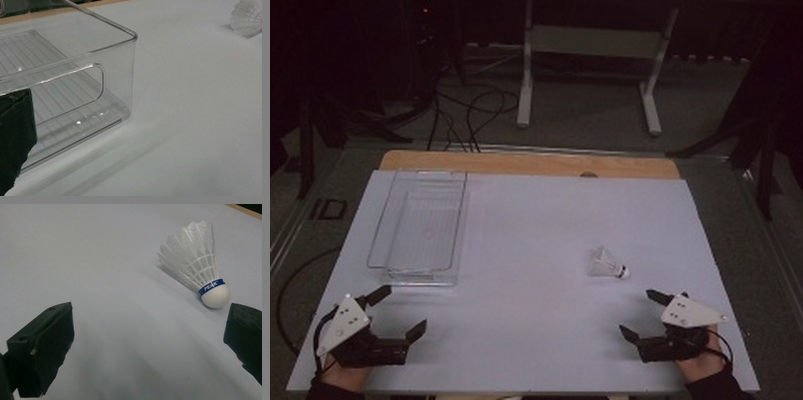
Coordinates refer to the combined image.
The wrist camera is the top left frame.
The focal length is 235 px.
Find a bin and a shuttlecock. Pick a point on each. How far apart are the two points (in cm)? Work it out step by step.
Bin: pixel (8, 64), depth ~ 28.6 cm
Shuttlecock: pixel (251, 16), depth ~ 38.7 cm
Difference across the image ~ 36.4 cm
Depth difference = 38.7 - 28.6 = 10.1 cm
Straight-line distance = sqrt(difference across the image**2 + depth difference**2) = sqrt(36.4**2 + 10.1**2) = 37.8 cm
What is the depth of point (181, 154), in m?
0.185
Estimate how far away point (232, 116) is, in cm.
22.3
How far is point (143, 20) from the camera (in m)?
0.424
